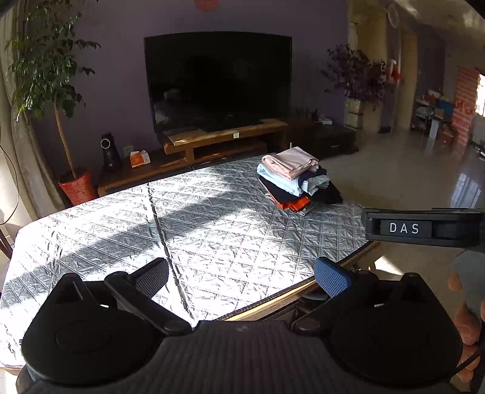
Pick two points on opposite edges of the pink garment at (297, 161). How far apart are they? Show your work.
Real span ≈ 13.5 cm
Edge pixels: (270, 169), (314, 157)
Apparent span = sqrt((314 - 270)^2 + (169 - 157)^2) = 46 px
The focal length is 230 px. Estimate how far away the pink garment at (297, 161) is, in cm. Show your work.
Distance = focal length * real span / apparent span = 230 * 13.5 / 46 = 67.5 cm
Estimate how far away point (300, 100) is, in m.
1.862
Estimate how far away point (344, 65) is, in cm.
168.4
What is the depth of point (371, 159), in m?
2.021
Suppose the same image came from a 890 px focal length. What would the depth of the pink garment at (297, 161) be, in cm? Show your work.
Distance = focal length * real span / apparent span = 890 * 13.5 / 46 = 261.2 cm
